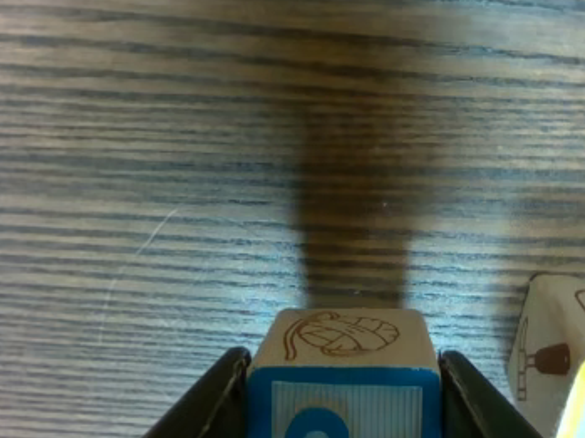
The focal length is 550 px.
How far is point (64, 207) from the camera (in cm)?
12.2
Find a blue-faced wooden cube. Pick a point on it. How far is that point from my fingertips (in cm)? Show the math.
Where the fingertips would meet: pixel (342, 381), depth ≈ 9.5 cm
Blue-faced wooden cube: pixel (342, 378), depth ≈ 8.0 cm
Ahead = object depth − fingertip depth = 8.0 − 9.5 = -1.5 cm
Right of the fingertips ≈ 0.0 cm
Down from the fingertips ≈ -0.6 cm
Distance = √(ahead² + right² + down²) = √((-1.5)² + 0.0² + (-0.6)²) = 1.6 cm
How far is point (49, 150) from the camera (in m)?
0.117
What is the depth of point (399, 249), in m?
0.121
